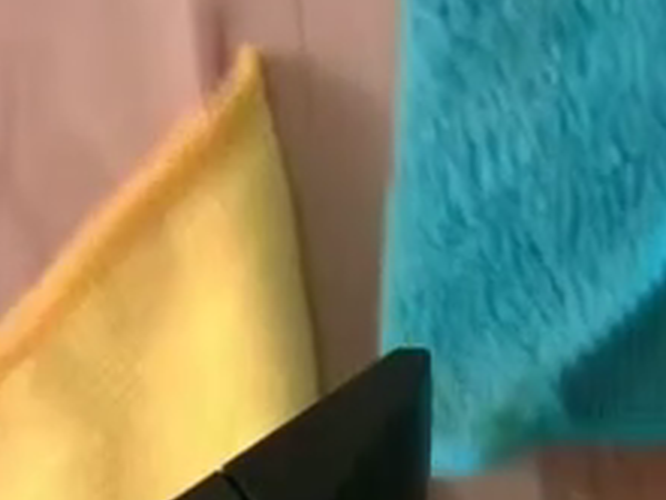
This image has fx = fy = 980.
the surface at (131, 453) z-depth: 15 cm.
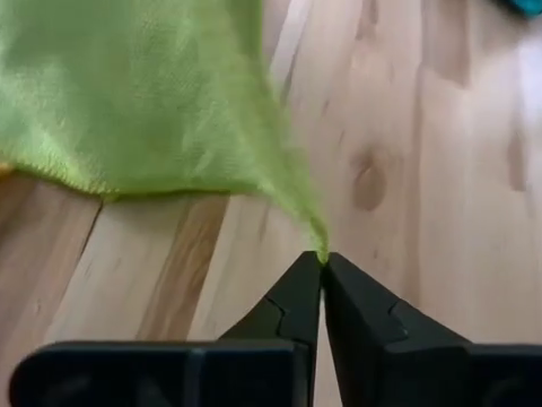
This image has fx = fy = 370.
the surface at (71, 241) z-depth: 13 cm.
